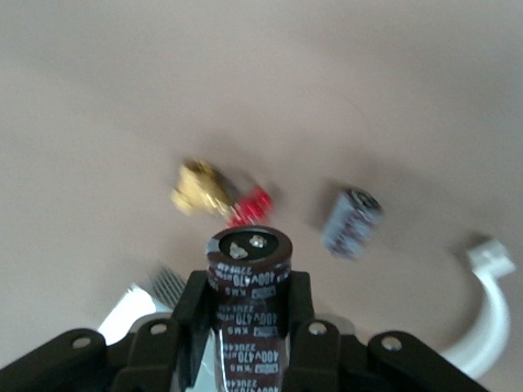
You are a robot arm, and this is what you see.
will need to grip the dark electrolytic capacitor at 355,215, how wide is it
1.3 inches

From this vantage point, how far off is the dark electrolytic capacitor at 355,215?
12.2 inches

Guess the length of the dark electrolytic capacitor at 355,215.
2.1 inches

